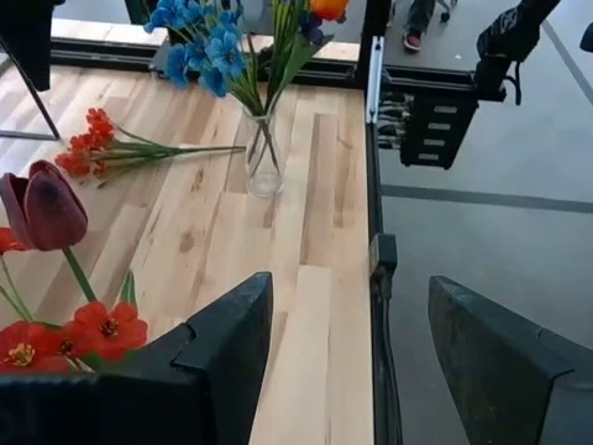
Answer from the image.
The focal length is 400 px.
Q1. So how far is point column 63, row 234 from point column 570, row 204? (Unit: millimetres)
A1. 2074 millimetres

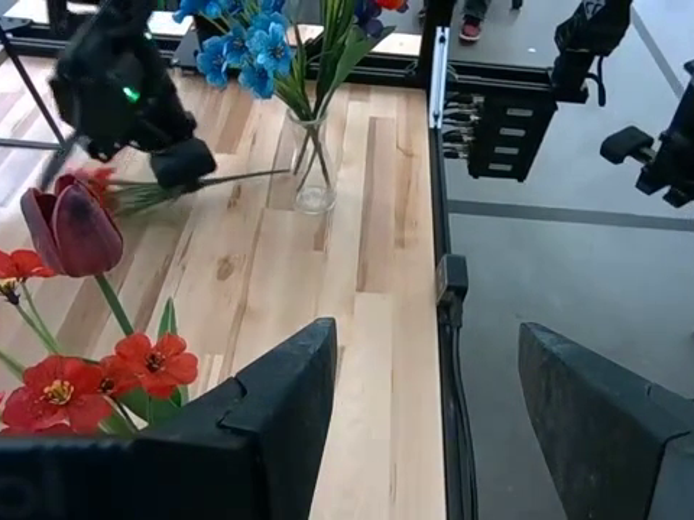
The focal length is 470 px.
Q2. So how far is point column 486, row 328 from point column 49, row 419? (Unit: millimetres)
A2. 1406 millimetres

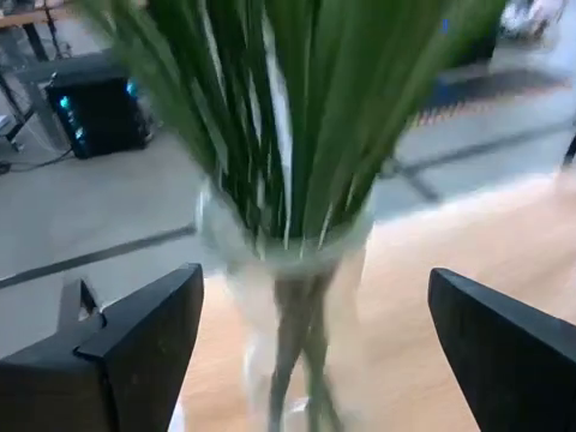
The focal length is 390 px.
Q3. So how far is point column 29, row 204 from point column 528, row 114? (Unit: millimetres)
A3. 3035 millimetres

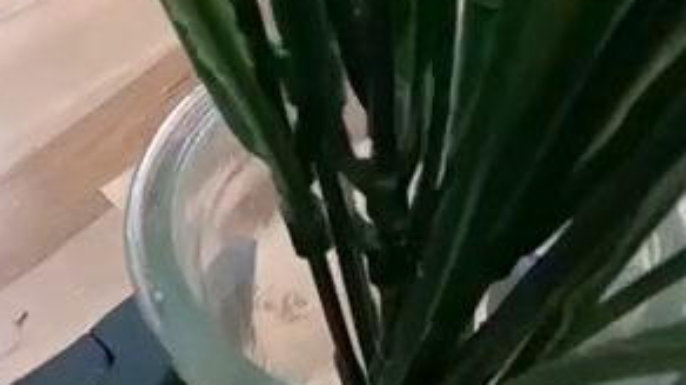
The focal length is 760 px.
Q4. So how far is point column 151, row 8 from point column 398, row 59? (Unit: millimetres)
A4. 261 millimetres

